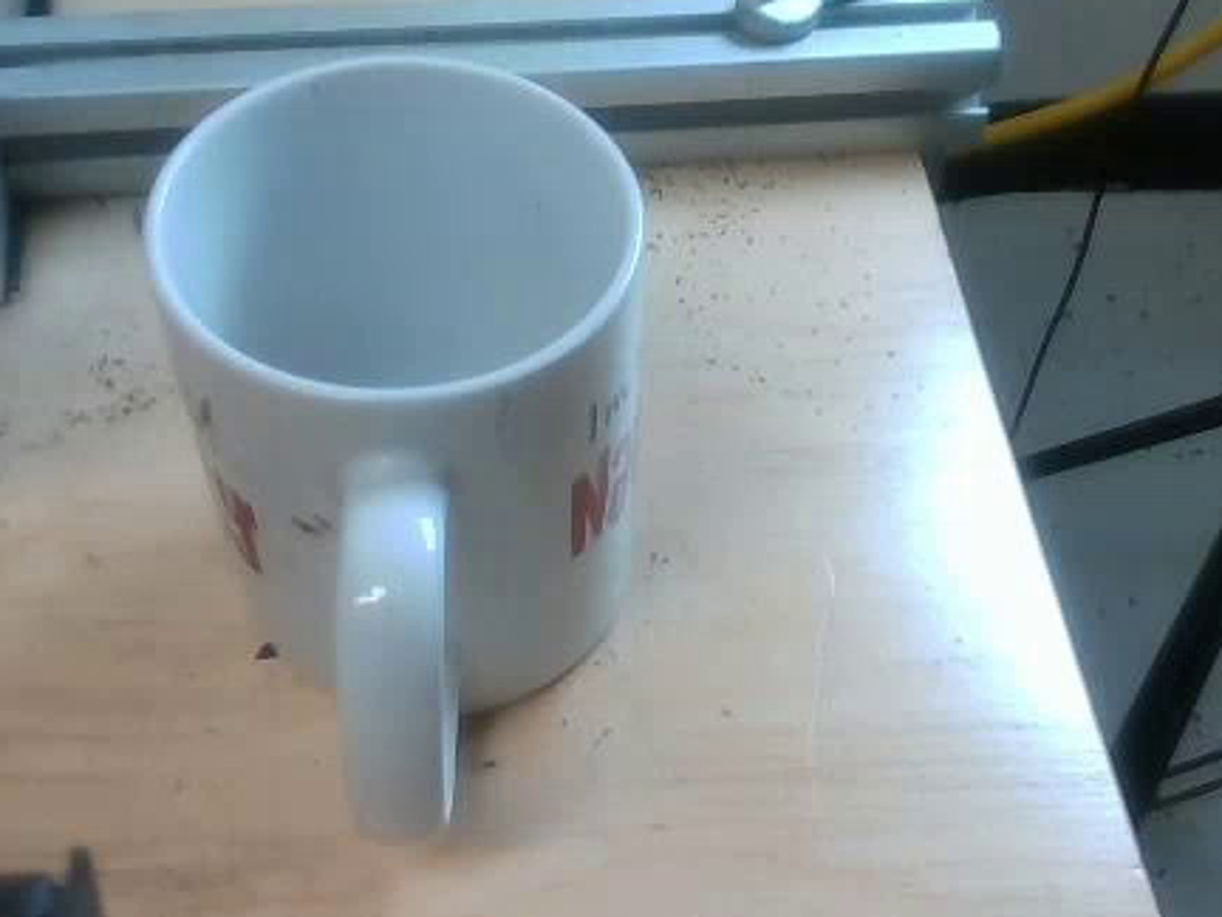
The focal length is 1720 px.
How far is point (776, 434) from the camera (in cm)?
38.6
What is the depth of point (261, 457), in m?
0.283
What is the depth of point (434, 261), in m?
0.341
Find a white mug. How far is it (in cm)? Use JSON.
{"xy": [400, 343], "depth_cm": 35.9}
